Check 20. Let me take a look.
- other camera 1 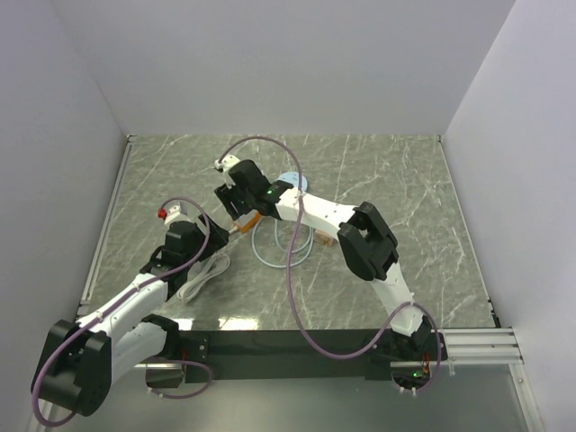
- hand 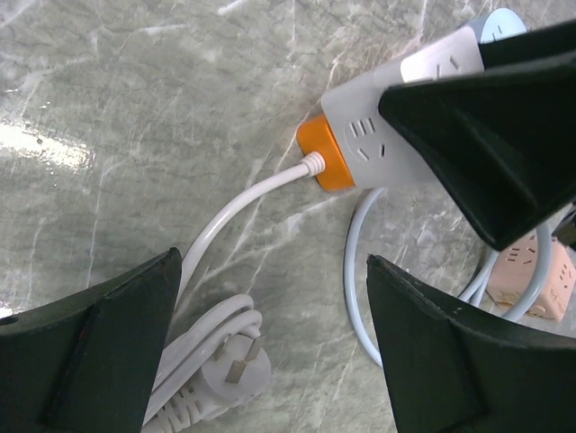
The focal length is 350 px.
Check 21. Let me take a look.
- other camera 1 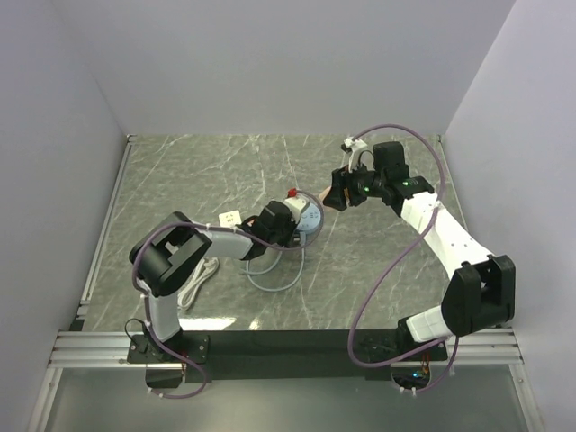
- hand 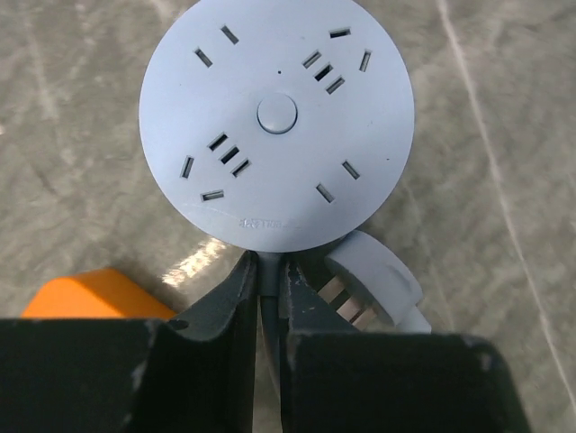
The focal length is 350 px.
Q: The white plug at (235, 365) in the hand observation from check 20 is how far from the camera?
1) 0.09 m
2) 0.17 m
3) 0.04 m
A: 2
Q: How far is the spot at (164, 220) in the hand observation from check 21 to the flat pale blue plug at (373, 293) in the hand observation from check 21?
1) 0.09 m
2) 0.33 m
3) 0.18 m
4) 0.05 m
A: 1
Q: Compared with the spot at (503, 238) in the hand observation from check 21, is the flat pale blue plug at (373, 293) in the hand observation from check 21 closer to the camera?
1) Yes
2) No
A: 1
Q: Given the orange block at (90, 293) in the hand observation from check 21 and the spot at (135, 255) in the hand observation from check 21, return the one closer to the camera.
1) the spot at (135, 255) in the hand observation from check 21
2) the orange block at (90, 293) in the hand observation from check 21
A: 2
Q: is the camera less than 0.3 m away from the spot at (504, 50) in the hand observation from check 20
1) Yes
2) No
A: 1
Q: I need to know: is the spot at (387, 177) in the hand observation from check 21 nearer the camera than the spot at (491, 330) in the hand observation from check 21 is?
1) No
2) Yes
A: 2
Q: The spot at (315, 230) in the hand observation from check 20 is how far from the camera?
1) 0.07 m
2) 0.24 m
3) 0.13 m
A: 2
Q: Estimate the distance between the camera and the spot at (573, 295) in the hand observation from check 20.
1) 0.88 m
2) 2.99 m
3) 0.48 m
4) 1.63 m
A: 3
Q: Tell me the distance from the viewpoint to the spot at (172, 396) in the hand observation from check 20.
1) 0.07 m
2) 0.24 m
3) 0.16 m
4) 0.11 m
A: 3
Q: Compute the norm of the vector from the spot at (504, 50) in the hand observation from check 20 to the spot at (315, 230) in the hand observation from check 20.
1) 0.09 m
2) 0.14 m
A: 2
